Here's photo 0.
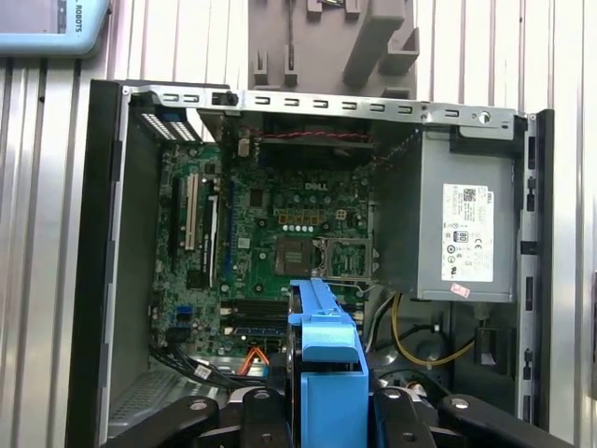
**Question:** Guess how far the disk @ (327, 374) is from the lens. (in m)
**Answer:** It's about 0.116 metres away.

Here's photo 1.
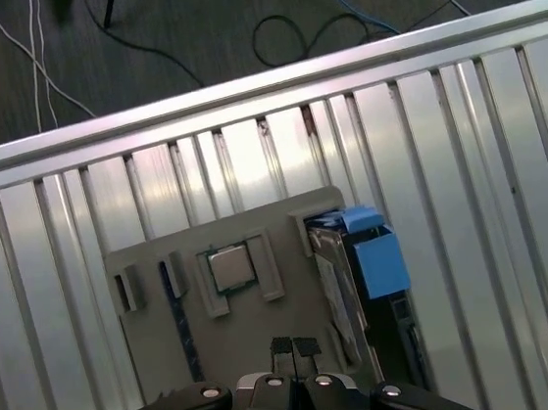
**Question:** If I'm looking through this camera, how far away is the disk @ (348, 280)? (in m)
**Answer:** Looks like 0.190 metres.

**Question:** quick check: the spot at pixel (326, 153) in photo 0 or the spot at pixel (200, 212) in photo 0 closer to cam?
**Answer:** Looks like the spot at pixel (326, 153) in photo 0.

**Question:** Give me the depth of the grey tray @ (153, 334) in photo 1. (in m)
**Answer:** Depth: 0.323 metres.

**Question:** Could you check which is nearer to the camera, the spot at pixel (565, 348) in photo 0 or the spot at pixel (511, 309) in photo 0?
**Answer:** It looks like the spot at pixel (511, 309) in photo 0 is nearer.

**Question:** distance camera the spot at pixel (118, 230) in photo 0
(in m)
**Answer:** About 0.274 metres.

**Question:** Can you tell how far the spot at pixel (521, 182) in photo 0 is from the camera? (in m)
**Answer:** Close to 0.292 metres.

